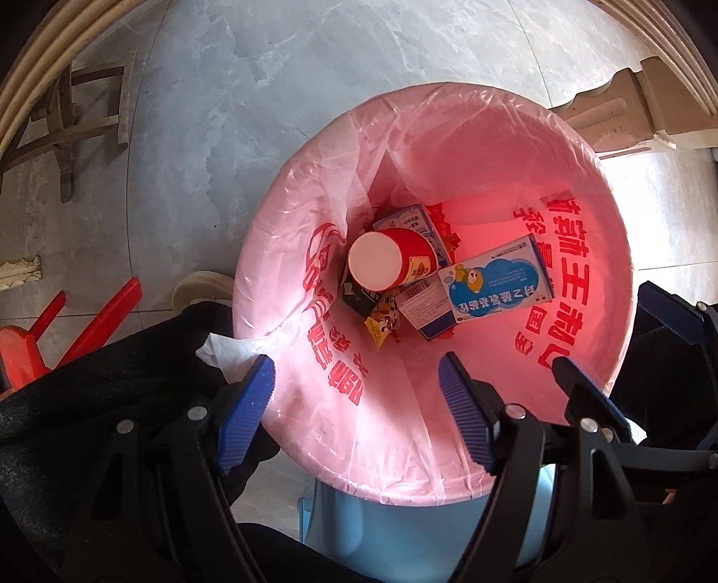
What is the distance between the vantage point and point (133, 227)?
1.174ft

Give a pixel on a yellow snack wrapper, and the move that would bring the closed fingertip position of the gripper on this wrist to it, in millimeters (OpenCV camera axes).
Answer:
[382,323], offset (24, 2, 158)

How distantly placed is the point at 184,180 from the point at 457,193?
1.294 ft

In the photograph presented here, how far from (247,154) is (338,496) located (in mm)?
447

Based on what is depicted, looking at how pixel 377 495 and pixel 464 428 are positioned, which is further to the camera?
pixel 377 495

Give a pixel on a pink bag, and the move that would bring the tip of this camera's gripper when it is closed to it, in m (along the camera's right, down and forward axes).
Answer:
(579,180), offset (0.135, -0.101, -0.012)

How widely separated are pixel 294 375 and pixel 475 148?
0.567 ft

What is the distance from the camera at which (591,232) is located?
0.461ft

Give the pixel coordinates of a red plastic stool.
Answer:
(21, 356)

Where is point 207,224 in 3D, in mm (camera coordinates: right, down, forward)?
(-231, -96, 365)

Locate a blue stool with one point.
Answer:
[426, 529]

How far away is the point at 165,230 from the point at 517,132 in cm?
47.4

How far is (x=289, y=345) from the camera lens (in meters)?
0.15

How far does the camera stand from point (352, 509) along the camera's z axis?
0.663 feet

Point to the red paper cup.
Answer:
[391, 263]

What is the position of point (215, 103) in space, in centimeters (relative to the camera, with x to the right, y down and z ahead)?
(-23.1, -29.7, 32.6)

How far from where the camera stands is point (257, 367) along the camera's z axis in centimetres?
10.5

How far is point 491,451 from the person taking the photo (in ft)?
0.20

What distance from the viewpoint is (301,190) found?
10.7 cm

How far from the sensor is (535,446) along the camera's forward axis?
0.05 metres

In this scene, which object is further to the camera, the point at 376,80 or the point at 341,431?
the point at 376,80

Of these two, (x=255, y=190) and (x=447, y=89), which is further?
(x=255, y=190)
